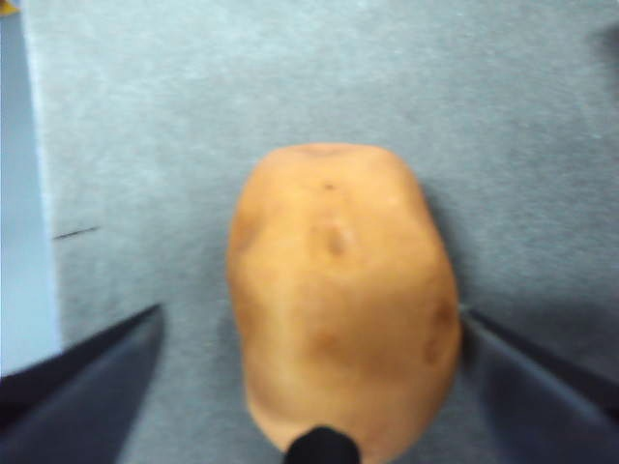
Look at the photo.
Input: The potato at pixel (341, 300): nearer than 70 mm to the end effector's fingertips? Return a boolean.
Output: True
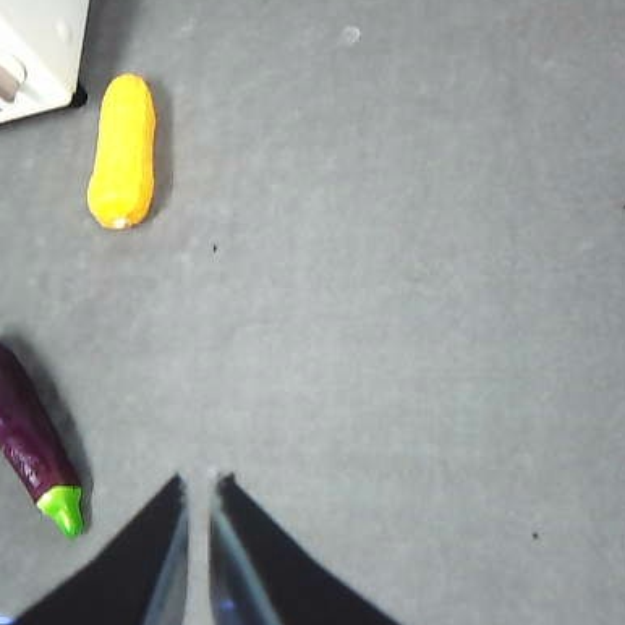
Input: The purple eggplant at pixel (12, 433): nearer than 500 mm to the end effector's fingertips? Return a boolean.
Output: True
